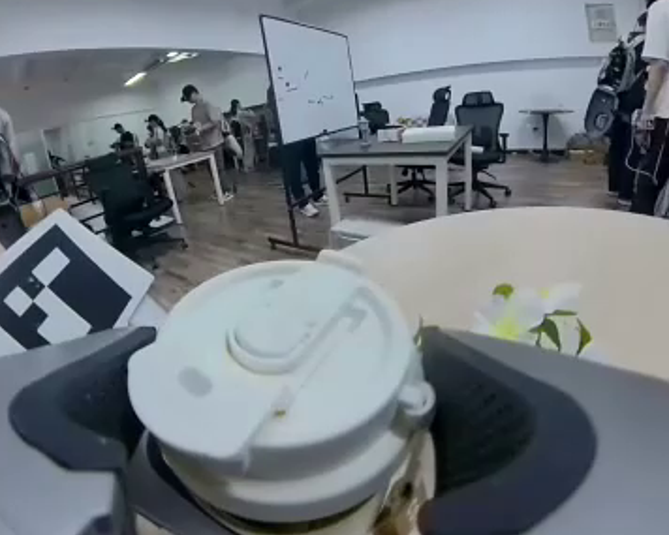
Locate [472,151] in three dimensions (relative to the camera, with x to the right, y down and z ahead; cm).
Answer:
(127.0, -97.3, 233.4)

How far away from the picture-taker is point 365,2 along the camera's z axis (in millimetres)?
3161

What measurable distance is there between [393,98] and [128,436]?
15.542 ft

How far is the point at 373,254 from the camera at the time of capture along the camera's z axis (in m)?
0.563

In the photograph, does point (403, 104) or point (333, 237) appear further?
point (403, 104)

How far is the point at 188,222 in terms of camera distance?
297.0 centimetres

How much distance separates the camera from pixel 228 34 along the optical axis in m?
2.862

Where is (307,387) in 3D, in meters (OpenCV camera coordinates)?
(-0.006, 0.031, 0.073)

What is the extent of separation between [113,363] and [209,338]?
1.07 inches

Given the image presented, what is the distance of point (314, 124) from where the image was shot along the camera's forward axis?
1.907 metres

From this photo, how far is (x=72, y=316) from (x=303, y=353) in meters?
0.099

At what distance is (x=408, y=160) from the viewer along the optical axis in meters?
1.418

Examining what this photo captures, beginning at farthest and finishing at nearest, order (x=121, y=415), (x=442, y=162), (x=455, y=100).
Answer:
(x=455, y=100), (x=442, y=162), (x=121, y=415)

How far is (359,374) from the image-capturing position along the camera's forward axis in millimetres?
75

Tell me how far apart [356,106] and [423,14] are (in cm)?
247.5

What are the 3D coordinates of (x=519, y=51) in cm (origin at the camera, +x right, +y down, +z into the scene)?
(269.9, -271.1, 290.8)

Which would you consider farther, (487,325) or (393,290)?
(393,290)

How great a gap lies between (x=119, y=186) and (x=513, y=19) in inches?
208.85

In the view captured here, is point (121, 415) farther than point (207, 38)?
No

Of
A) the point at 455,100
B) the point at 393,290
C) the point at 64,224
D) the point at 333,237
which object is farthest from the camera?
the point at 455,100

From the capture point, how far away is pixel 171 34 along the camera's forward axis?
2248mm

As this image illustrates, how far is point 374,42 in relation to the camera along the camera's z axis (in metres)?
3.481

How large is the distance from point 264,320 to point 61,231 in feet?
0.347
